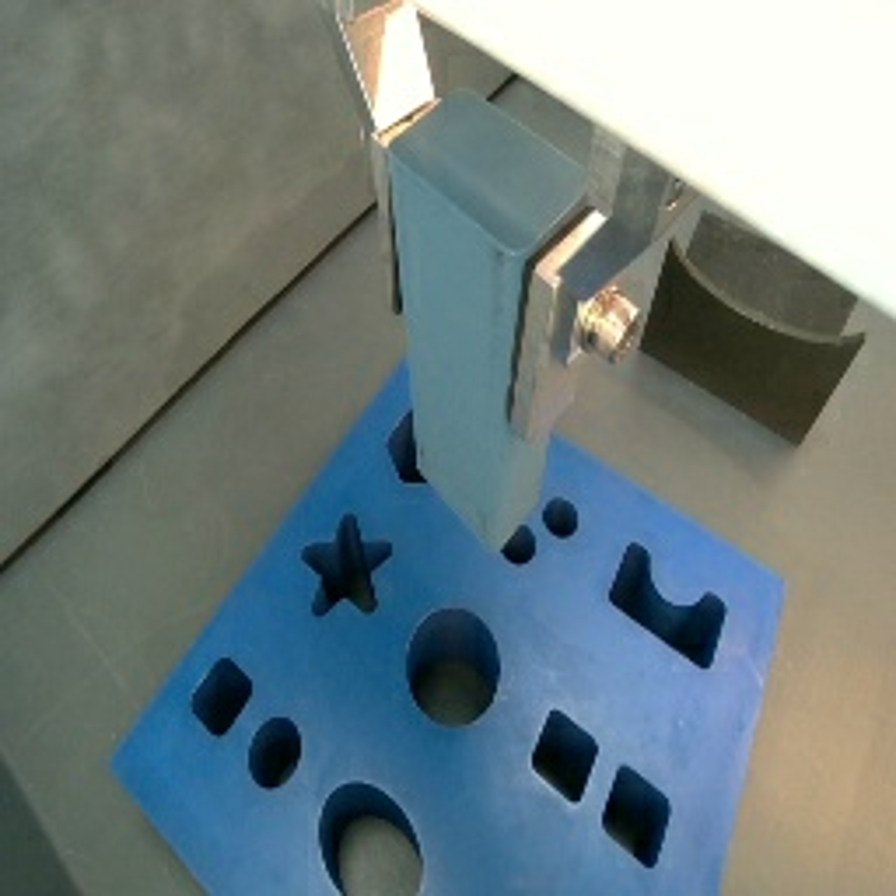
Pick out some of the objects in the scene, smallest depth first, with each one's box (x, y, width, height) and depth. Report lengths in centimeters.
blue shape sorting board: [116, 371, 664, 525]; 24.2 cm
dark gray curved block: [640, 217, 224, 227]; 35.2 cm

